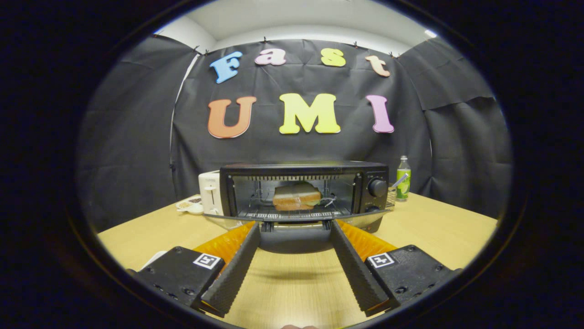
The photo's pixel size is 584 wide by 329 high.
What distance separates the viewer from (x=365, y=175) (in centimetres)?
25.9

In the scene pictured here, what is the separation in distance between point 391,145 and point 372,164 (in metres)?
0.719

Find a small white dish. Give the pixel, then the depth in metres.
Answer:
[189, 205], 0.449 metres

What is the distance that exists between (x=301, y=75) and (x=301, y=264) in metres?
1.153

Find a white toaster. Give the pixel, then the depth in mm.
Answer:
(210,192), 362 mm

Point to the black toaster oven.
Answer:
(303, 189)

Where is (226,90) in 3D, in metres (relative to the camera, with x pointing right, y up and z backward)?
(-0.476, 0.641, -0.816)

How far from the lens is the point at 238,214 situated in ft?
0.922

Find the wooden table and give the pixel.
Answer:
[438,228]

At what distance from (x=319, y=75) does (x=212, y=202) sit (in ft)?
3.567

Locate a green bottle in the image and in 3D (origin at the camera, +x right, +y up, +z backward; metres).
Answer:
[403, 179], at (0.349, -0.033, -0.392)

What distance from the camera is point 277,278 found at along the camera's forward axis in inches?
7.35

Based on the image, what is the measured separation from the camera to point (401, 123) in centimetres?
80.4

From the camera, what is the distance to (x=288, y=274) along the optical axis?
0.200 meters

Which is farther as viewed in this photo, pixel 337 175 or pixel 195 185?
pixel 195 185

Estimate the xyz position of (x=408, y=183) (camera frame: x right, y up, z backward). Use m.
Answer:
(0.464, -0.059, -0.485)

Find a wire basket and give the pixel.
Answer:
(391, 197)

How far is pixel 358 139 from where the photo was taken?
31.75 inches

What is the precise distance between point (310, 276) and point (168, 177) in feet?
3.472

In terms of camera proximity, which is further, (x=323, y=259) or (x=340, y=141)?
(x=340, y=141)

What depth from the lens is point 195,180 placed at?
30.81 inches

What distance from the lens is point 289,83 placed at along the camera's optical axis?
0.844 m

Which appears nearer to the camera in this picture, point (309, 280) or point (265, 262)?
point (309, 280)
